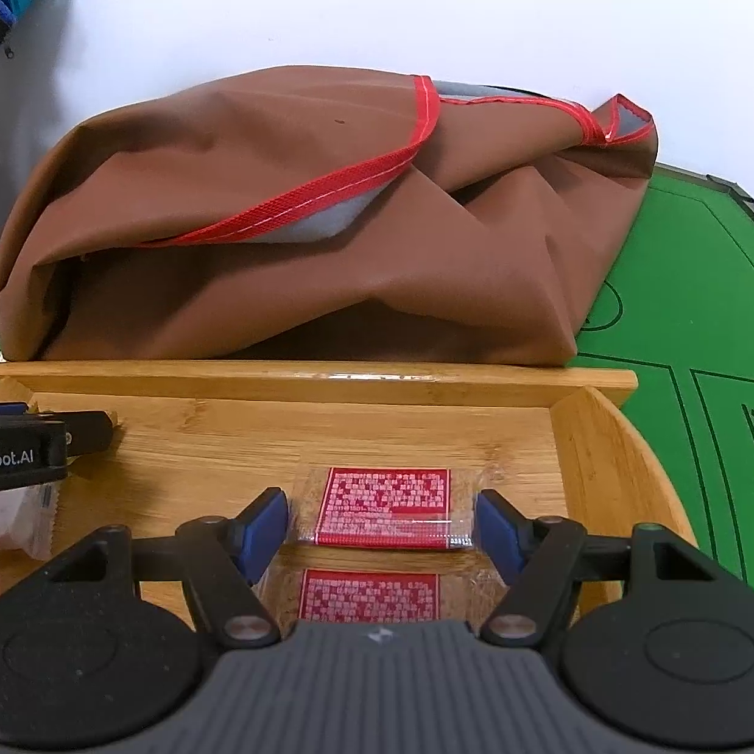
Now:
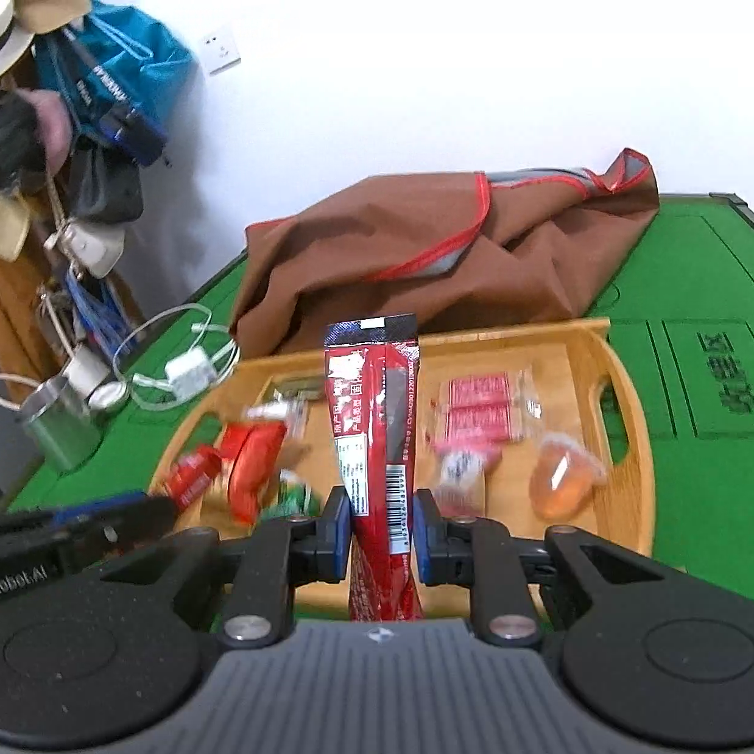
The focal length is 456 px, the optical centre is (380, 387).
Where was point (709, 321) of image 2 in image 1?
[753, 384]
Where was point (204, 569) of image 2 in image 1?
on the gripper
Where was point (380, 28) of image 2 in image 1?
out of view
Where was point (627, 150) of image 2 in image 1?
[619, 97]
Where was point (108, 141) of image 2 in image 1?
out of view
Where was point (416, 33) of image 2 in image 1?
out of view
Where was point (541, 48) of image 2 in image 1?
out of view
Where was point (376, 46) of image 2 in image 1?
out of view
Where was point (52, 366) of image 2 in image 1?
out of view
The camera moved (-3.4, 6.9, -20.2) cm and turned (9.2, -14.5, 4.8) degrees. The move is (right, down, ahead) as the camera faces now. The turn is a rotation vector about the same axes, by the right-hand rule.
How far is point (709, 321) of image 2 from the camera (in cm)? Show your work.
Match in image 1: (753, 384)
Lens distortion: too large to triangulate
Depth ≈ 35.6 cm
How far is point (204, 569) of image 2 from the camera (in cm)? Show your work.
Match in image 1: it moves with the camera, so can't triangulate
Depth ≈ 7.7 cm
